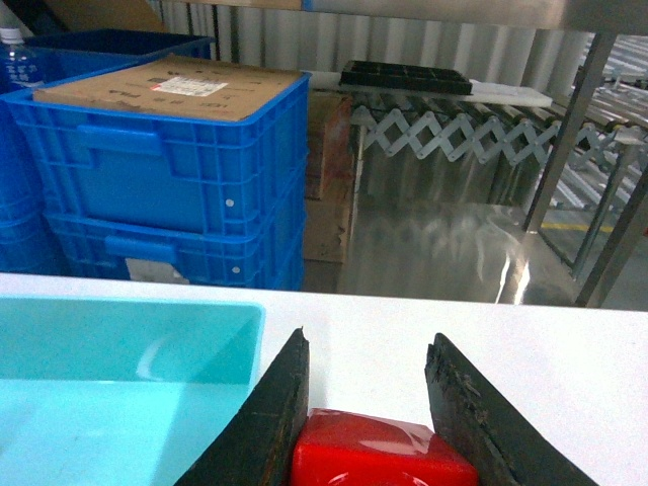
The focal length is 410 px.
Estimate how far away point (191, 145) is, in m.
0.494
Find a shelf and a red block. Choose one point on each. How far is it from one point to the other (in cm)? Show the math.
Shelf: at (582, 111), depth ~ 107.2 cm
Red block: at (380, 452), depth ~ 7.2 cm
Offset across the image ~ 78.7 cm
Depth offset = 107.2 - 7.2 = 100.0 cm
Distance = sqrt(offset across the image**2 + depth offset**2) = sqrt(78.7**2 + 100.0**2) = 127.3 cm
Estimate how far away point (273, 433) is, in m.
0.067
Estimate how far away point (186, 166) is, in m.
0.513
